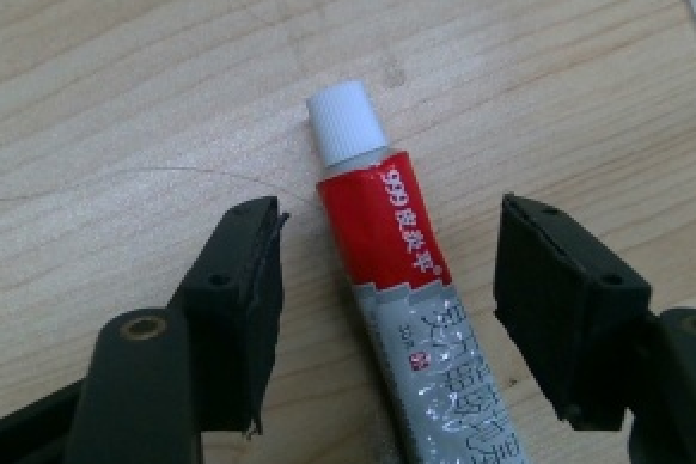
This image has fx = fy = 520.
Q1. In a left-right mirrored copy of the photo, which side of the white cap at pixel 343,118 is the glue tube on, left or right?
A1. Left.

Q2. If an outpainting tool extended the scene outward past the white cap at pixel 343,118, away from the glue tube, which border would grow, left or right?
A2. Left.

